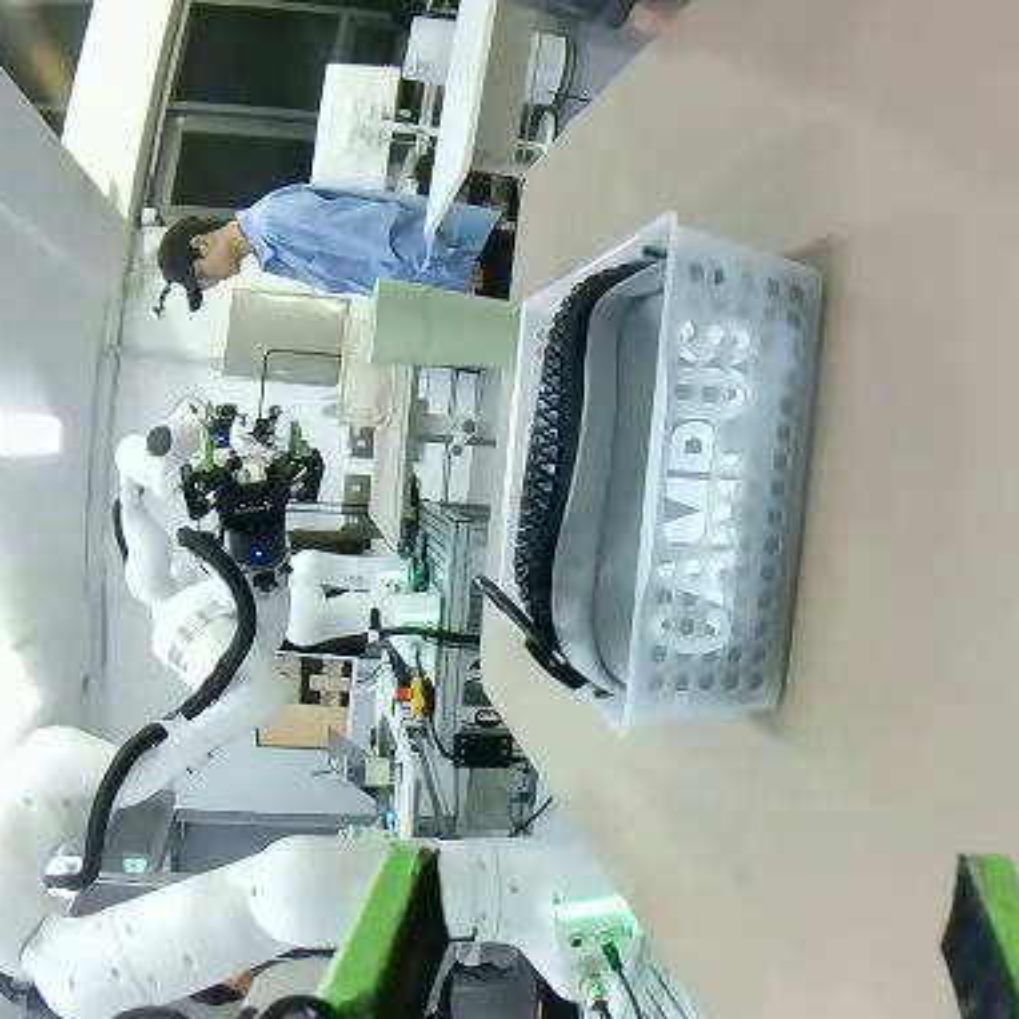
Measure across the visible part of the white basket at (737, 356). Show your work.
True span: about 19.8 cm
Opposite edges: (630, 724), (679, 225)
Span in pixels = sqrt((679 - 630)^2 + (724 - 225)^2) = 501 px
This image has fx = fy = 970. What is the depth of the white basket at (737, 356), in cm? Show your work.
Depth = focal length * true span / span in pixels = 970 * 19.8 / 501 = 38.3 cm
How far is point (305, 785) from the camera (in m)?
4.541
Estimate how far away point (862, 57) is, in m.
0.380
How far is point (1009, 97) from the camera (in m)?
0.282
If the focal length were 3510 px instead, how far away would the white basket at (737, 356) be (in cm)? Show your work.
Depth = focal length * true span / span in pixels = 3510 * 19.8 / 501 = 138.7 cm
